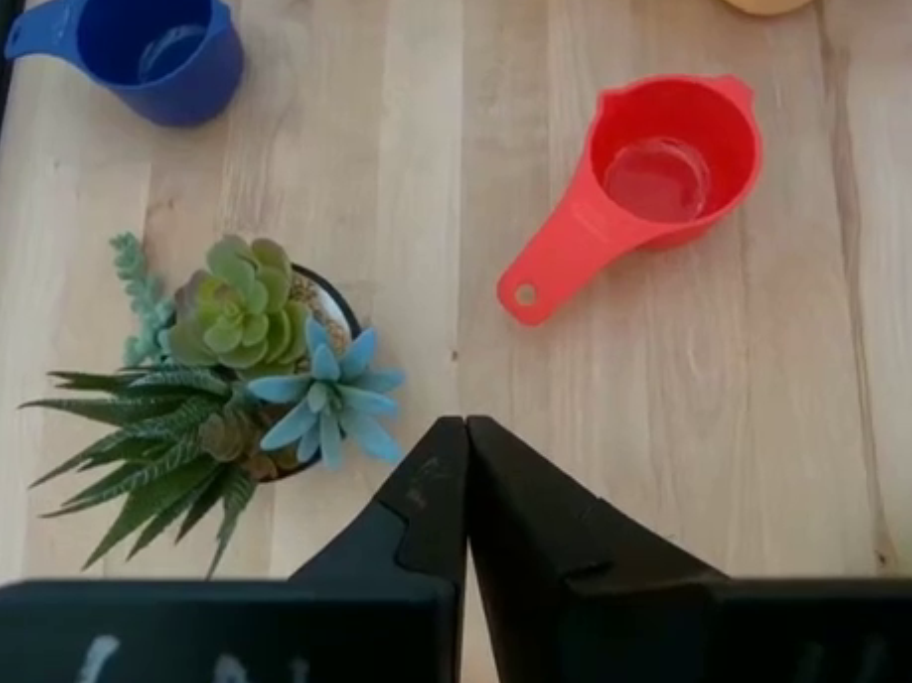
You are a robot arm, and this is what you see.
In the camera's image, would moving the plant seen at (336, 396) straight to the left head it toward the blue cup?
yes
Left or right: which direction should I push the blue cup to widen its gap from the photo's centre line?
left
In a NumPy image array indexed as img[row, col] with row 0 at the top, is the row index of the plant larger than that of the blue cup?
yes
